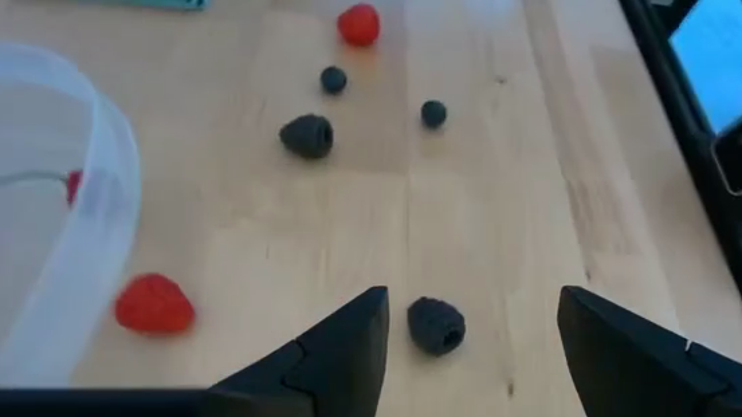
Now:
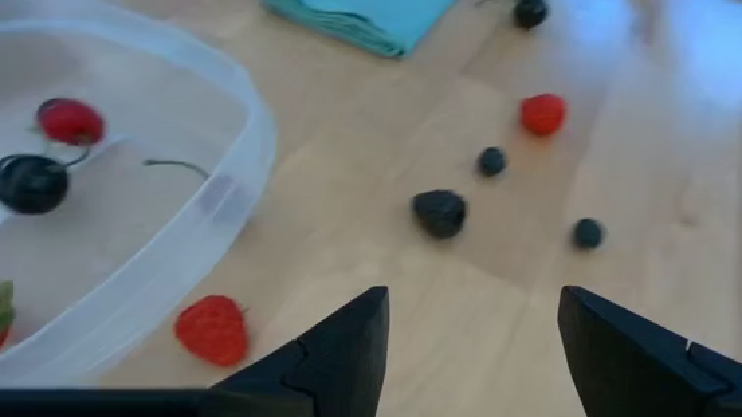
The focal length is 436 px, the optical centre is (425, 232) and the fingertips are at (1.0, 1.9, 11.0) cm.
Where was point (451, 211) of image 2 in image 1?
[319, 132]
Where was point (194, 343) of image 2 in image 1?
[142, 323]
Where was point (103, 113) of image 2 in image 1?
out of view
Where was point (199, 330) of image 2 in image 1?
[143, 310]
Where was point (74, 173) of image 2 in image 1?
out of view
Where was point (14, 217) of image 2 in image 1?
out of view
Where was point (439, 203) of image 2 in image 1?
[306, 128]
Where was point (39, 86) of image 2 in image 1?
out of view
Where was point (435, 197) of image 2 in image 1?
[300, 125]
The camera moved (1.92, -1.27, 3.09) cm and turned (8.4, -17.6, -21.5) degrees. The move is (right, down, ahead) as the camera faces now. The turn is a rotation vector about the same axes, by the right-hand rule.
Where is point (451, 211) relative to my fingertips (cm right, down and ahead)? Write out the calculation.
Same point in image 1: (319, 132)
Lens distortion: small
With the camera's turn undone = (319, 132) rotated by (-8.4, 17.6, 21.5) degrees = (484, 192)
Shift in x = 484 - 451 = 33 px
Pixels from centre = 484 - 425 = 59 px
Depth = (focal length * move right - pixels from centre * move ahead) / shift = (436 * 1.92 - 59 * 3.09) / 33 = (837.12 - 182.31) / 33 = 654.81 / 33 = 19.8 cm
Right of the camera = (x - centre x) * depth / focal length = (451 - 425) * 19.8 / 436 = 1.2 cm
Down from the camera = (y - centre y) * depth / focal length = (211 - 232) * 19.8 / 436 = -1.0 cm
From the fingertips = (right, down, depth) - fingertips = (1.2, -1.0, 19.8) - (1.0, 1.9, 11.0) = (0.2, -2.9, 8.8) cm
Between the fingers? no
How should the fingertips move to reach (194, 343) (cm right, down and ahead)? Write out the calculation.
Same point in image 1: (142, 323)
Lens distortion: small
With the camera's turn undone = (142, 323) rotated by (-8.4, 17.6, 21.5) degrees = (276, 297)
Shift in x = 276 - 194 = 82 px
Pixels from centre = 276 - 425 = -149 px
Depth = (focal length * move right - pixels from centre * move ahead) / shift = (436 * 1.92 - (-149) * 3.09) / 82 = (837.12 - (-460.41)) / 82 = 1297.53 / 82 = 15.8 cm
Right of the camera = (x - centre x) * depth / focal length = (194 - 425) * 15.8 / 436 = -8.4 cm
Down from the camera = (y - centre y) * depth / focal length = (343 - 232) * 15.8 / 436 = 4.0 cm
From the fingertips = (right, down, depth) - fingertips = (-8.4, 4.0, 15.8) - (1.0, 1.9, 11.0) = (-9.4, 2.1, 4.8) cm
Between the fingers? no
